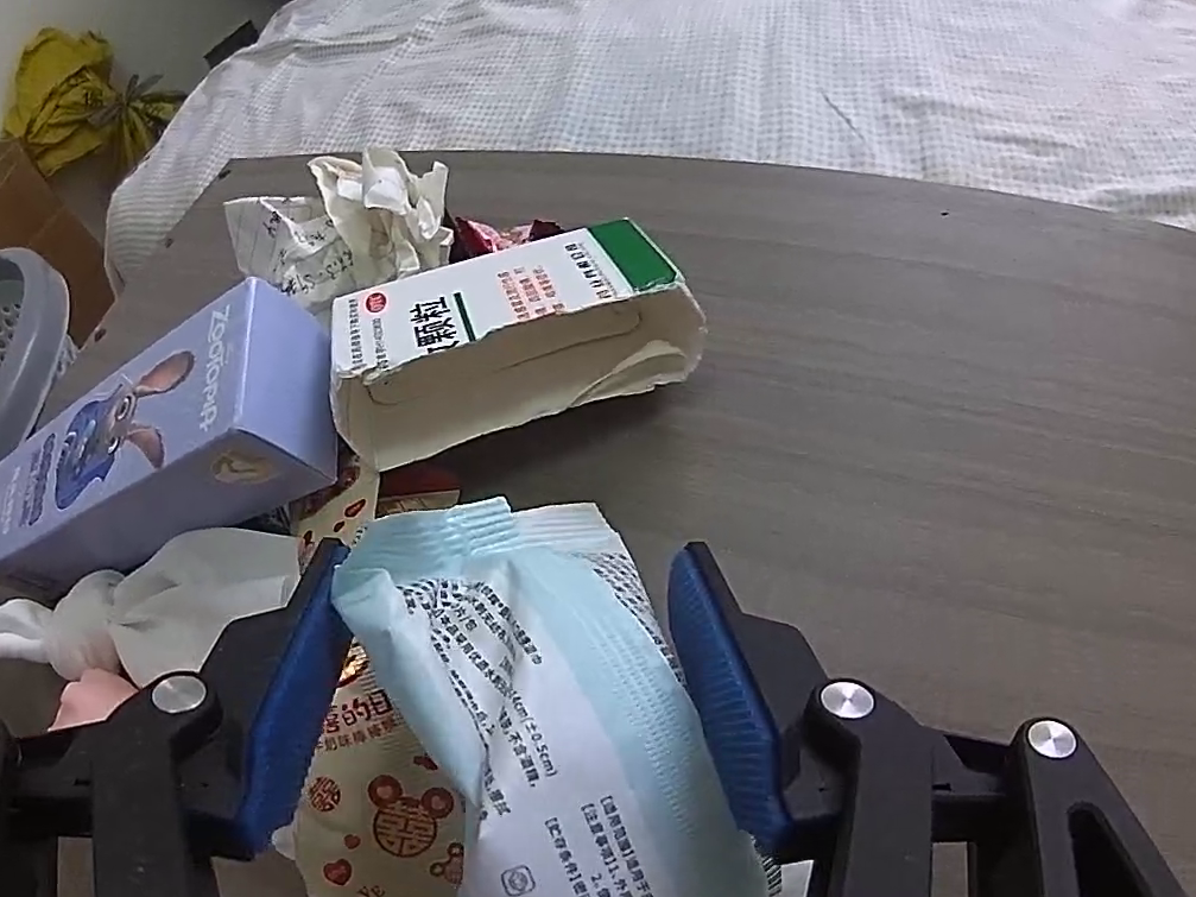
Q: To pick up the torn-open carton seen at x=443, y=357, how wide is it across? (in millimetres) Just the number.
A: 41
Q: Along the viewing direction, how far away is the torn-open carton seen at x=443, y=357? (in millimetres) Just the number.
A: 152
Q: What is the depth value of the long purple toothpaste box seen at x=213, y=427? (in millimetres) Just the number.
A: 143
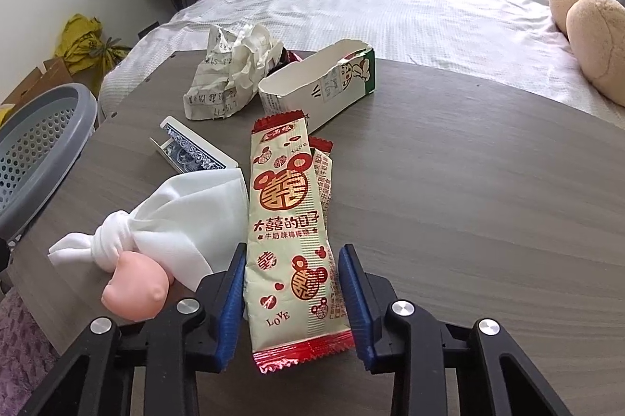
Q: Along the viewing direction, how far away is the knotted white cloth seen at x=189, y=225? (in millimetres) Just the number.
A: 137
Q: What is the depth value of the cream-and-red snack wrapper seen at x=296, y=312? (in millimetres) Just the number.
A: 95
